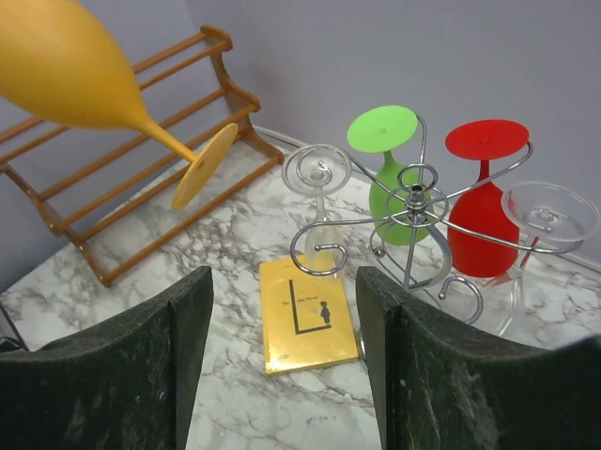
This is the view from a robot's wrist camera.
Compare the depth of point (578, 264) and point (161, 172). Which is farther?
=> point (161, 172)
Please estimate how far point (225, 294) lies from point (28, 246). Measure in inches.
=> 20.6 inches
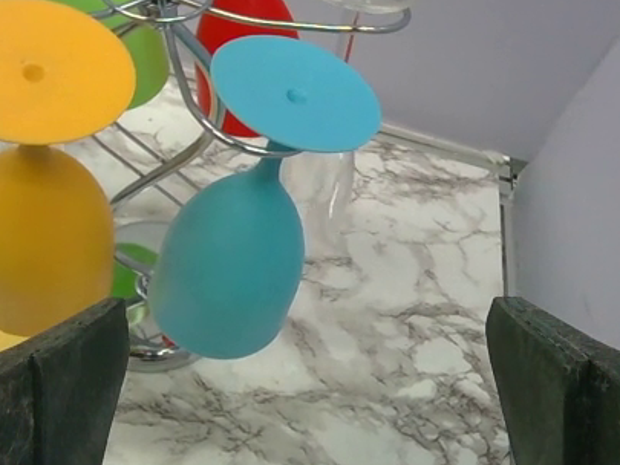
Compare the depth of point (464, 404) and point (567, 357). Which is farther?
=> point (464, 404)
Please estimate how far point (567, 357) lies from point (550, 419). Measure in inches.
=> 0.6 inches
